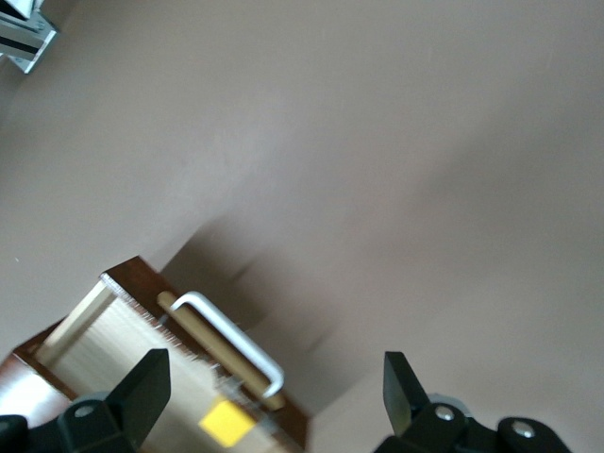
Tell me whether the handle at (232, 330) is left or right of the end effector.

Left.

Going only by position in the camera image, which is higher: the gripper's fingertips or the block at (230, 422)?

The gripper's fingertips.

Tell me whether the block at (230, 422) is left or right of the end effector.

Left.

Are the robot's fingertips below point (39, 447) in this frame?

No.

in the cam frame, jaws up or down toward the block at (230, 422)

Down.

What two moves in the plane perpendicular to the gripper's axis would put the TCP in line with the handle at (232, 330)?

Left 7.3 cm, down 9.5 cm.

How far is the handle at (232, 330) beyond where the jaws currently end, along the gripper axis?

About 26.7 cm.

